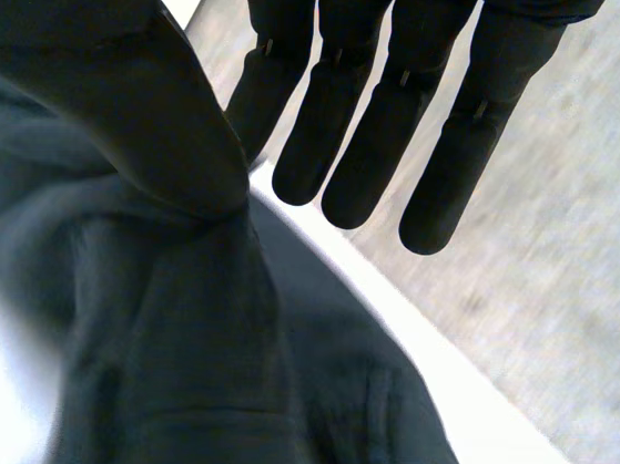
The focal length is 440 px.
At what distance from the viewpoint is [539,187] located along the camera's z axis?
601 millimetres

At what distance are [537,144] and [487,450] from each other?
395mm

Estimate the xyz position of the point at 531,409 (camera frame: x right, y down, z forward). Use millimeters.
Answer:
(301, 242, 599)

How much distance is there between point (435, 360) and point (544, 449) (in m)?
0.184

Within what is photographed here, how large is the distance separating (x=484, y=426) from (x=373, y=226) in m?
0.330

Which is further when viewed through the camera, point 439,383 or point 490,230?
point 490,230

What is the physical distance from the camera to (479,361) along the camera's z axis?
63.2cm

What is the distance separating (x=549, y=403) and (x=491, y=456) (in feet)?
0.609

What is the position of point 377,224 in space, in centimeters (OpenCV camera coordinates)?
(10.8, -1.2, 71.3)

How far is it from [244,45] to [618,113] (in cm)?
62.8

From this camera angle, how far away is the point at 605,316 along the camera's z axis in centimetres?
56.1

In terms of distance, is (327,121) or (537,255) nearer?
(327,121)

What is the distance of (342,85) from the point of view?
0.439 feet

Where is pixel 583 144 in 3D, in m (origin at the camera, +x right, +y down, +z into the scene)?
(0.353, -0.113, 0.577)

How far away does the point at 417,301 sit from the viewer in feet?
2.225

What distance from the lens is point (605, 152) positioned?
0.566 m

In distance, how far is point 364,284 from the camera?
2.100 ft

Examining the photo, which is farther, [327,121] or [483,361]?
[483,361]

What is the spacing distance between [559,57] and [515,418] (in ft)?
1.600

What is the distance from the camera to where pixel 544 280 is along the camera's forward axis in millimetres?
596

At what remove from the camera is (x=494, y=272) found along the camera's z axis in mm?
626

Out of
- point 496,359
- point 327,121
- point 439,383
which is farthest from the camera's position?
point 496,359

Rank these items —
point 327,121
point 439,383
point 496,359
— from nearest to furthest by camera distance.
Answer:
point 327,121 < point 439,383 < point 496,359
